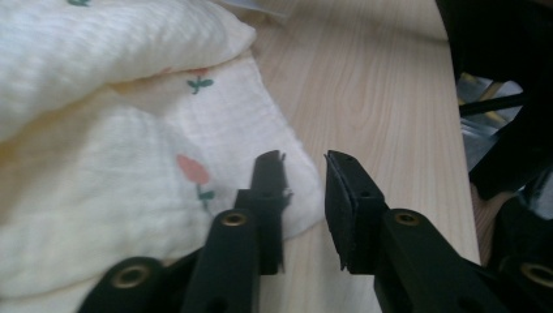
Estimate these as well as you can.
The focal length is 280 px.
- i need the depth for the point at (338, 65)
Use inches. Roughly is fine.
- 8 inches
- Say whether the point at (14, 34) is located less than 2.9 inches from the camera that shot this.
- no
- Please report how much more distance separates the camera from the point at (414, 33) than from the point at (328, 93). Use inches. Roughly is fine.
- 3 inches
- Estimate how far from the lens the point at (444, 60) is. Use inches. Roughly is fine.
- 9 inches
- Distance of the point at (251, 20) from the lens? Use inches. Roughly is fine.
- 8 inches
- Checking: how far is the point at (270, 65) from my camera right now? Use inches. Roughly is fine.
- 7 inches
